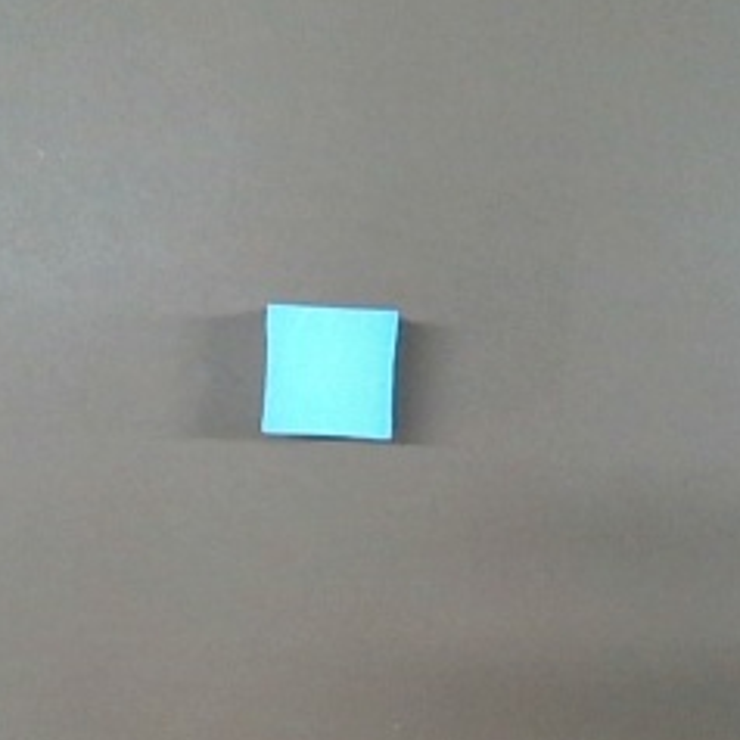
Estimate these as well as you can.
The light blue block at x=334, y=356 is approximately 2 inches in width.
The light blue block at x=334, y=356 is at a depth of 22 inches.
